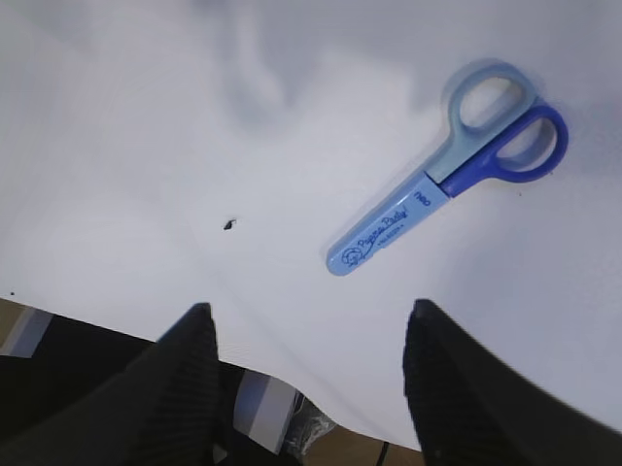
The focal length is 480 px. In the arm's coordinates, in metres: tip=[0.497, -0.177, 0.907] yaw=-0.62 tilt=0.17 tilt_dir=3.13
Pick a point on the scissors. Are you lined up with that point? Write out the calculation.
Scissors: pixel (467, 159)
Going straight down, the gripper lands at: (338, 150)
Offset right in the picture ≈ 0.056 m
Offset up in the picture ≈ 0.001 m
Picture right, in the arm's axes = (cos(yaw), sin(yaw)) = (cos(-0.62), sin(-0.62)) = (0.814, -0.581)
Picture up, in the arm's axes = (-sin(yaw), cos(yaw)) = (0.581, 0.814)
Move = offset right × picture right + offset up × picture up = 0.056 × (0.814, -0.581) + 0.001 × (0.581, 0.814) = (0.046, -0.032) m
Target = tip + move = (0.497, -0.177) + (0.046, -0.032) = (0.543, -0.209) m
Length of the move = √(0.046² + (-0.032)²) = 0.056 m
Lined up (within 0.02 m)? 0.056 ≥ 0.02, so no
